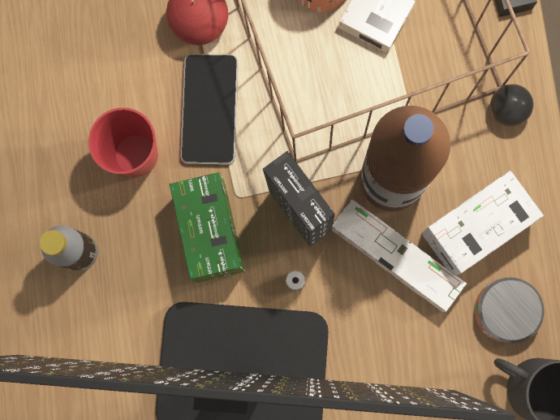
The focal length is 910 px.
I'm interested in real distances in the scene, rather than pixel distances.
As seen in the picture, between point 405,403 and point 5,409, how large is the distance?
66.3cm

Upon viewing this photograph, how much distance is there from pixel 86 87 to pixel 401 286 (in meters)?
0.515

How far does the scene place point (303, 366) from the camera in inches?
47.36

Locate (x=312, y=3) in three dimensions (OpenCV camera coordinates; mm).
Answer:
(44, -281, 1243)

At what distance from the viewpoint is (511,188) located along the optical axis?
1160 mm

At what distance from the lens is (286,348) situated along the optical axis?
47.51 inches

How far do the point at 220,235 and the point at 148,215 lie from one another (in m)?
0.137

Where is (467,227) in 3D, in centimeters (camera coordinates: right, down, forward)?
(23.7, 2.3, 115.5)

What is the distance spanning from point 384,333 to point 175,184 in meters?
0.339

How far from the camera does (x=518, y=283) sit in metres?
1.183

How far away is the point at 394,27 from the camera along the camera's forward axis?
123.9 centimetres

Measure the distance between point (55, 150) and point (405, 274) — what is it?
508 mm

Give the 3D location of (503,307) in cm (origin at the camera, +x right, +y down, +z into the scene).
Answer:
(28.9, 12.6, 118.0)

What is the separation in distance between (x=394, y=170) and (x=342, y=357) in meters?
0.328

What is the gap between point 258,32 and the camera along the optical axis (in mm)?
1274

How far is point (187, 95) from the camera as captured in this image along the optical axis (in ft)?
4.123

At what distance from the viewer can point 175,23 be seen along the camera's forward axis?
3.980 feet

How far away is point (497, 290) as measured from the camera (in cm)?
118.3
